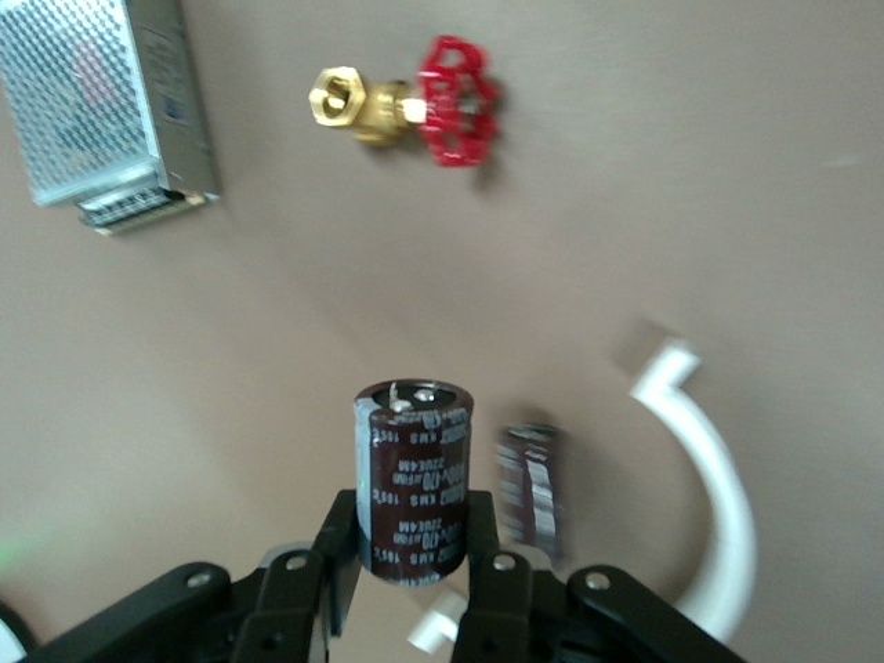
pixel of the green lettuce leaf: Not visible
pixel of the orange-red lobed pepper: Not in view
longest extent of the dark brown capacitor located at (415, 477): 5.3 centimeters
